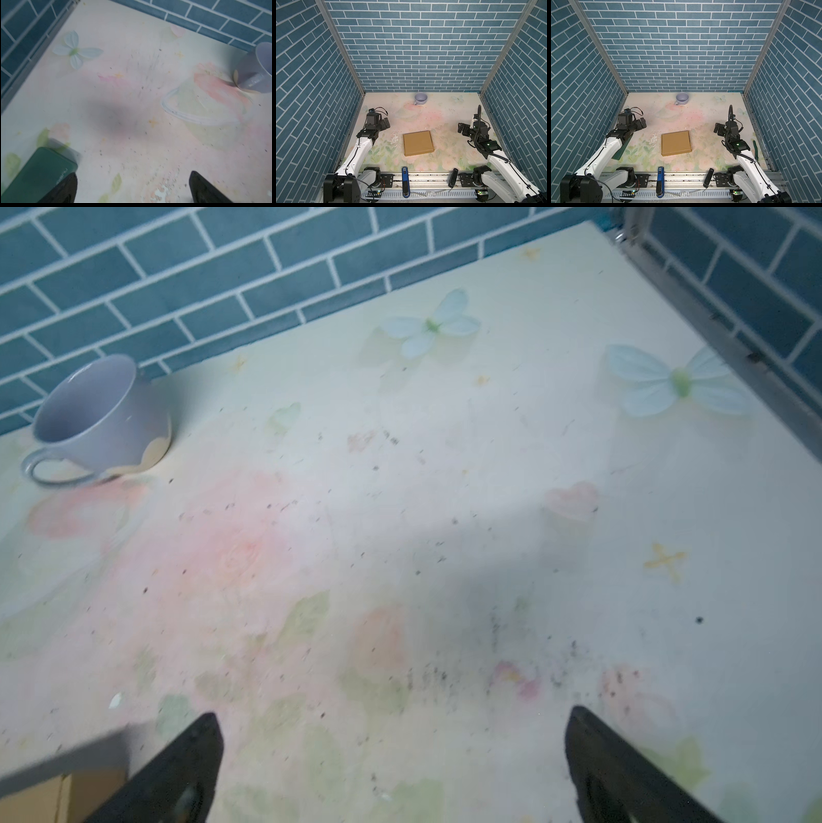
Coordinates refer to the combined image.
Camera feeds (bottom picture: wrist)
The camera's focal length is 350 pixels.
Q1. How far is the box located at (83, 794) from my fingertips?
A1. 0.258 m

